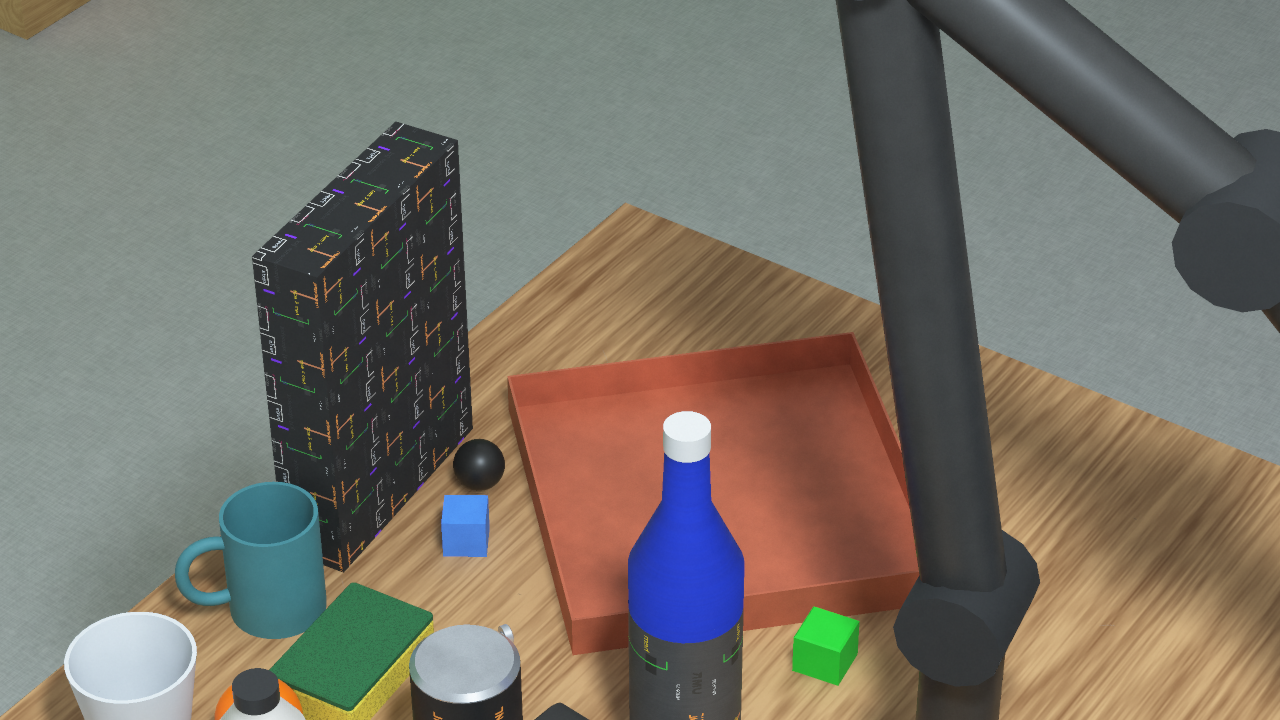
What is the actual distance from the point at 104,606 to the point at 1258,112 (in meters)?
1.84

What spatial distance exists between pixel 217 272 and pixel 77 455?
0.40 metres

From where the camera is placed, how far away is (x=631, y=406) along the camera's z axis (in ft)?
7.63

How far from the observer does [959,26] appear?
5.191ft

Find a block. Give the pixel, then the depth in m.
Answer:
(465, 525), 2.171 m

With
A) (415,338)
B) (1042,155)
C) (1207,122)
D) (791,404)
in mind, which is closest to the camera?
(1207,122)

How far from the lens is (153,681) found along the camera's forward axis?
80.58 inches

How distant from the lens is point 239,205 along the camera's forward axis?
4.06 metres

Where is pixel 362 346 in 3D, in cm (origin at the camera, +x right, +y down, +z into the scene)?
(-19.8, -1.0, 209.7)

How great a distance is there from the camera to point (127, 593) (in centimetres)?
344.5

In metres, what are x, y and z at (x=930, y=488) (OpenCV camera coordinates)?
(0.176, 0.078, 1.779)

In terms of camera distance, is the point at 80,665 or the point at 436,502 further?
the point at 436,502

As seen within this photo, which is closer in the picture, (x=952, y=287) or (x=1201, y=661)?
(x=952, y=287)

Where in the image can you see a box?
[368,336]

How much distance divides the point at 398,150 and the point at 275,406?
0.21 metres

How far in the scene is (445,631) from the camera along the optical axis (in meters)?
1.97

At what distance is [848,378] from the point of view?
2.35 meters

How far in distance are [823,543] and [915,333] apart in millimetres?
507

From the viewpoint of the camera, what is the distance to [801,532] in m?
2.21
